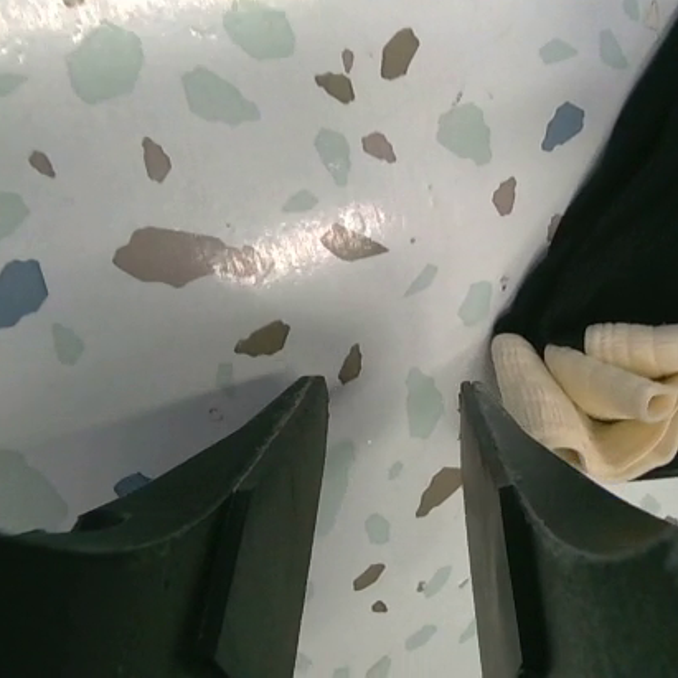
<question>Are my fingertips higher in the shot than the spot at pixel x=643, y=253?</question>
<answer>no</answer>
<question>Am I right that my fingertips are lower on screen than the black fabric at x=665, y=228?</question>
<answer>yes</answer>
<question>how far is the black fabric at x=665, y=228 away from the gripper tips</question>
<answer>11.5 cm</answer>
